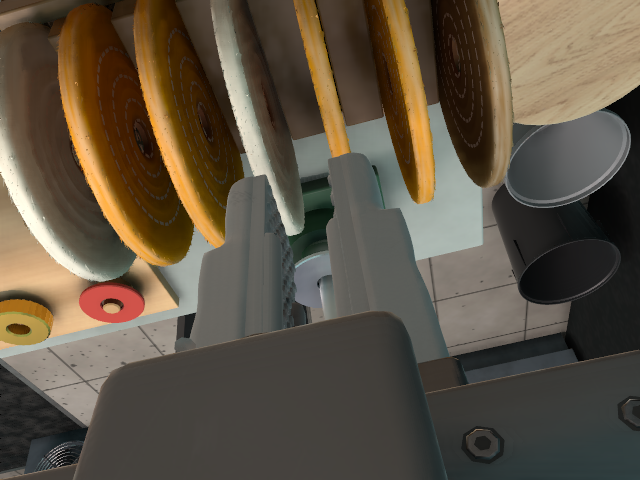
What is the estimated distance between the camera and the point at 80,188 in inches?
8.49

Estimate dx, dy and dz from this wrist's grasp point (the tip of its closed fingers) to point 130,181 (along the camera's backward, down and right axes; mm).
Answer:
(-40, -11, -62)

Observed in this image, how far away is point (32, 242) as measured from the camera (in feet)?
1.06

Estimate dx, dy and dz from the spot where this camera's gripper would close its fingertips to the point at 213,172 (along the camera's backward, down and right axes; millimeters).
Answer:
(-55, -16, -36)

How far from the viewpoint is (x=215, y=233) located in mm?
196

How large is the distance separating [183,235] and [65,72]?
3.30 inches

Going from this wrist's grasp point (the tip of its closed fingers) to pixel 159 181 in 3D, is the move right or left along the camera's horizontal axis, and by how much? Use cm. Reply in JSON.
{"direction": "left", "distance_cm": 6.0}

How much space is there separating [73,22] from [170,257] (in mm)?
86

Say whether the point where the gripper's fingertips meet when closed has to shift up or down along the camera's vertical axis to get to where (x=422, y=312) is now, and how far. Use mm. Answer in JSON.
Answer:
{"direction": "down", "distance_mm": 21}

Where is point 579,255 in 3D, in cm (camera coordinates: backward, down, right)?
(-147.8, 4.0, 66.6)

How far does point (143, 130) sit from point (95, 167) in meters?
0.06

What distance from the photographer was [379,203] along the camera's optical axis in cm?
13.0

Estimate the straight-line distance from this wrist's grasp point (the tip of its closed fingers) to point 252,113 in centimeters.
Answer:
3.6

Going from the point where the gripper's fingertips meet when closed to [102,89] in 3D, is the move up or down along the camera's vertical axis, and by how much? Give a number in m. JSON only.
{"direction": "up", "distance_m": 0.042}

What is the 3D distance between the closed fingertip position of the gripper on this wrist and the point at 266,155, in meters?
0.03

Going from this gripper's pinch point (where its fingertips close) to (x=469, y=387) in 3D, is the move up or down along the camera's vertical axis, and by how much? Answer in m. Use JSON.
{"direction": "down", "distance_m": 0.027}

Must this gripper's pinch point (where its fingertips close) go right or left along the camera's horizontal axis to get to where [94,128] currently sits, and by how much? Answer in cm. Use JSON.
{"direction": "left", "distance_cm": 6.7}

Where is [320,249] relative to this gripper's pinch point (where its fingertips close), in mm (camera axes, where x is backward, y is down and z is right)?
(-159, 14, 3)

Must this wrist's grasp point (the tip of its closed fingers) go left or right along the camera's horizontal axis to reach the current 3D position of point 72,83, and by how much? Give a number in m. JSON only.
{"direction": "left", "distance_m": 0.072}

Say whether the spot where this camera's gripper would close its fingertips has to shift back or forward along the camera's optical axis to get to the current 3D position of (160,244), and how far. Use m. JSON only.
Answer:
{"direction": "forward", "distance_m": 0.053}
